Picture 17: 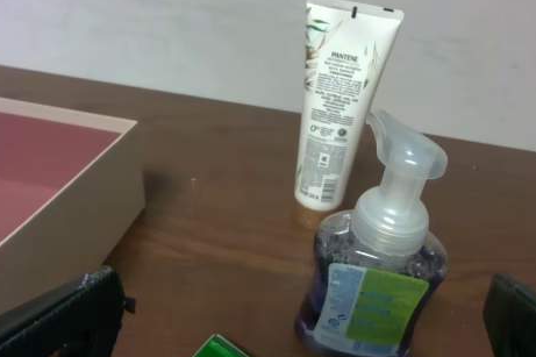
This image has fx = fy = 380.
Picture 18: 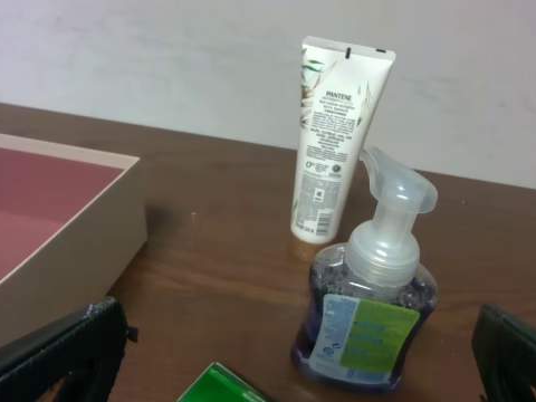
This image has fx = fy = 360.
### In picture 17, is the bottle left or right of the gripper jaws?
right

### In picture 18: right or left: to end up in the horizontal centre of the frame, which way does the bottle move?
left

